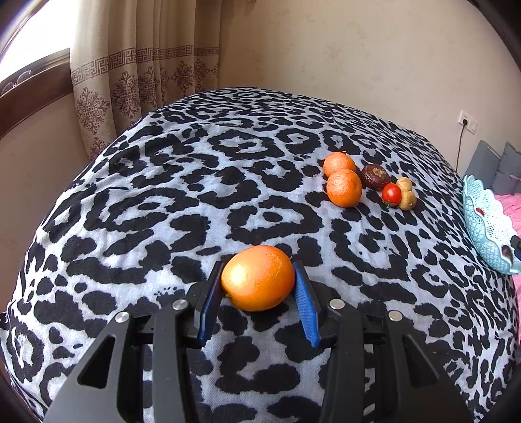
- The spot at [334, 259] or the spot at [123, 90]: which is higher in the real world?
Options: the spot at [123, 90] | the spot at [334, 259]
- the spot at [123, 90]
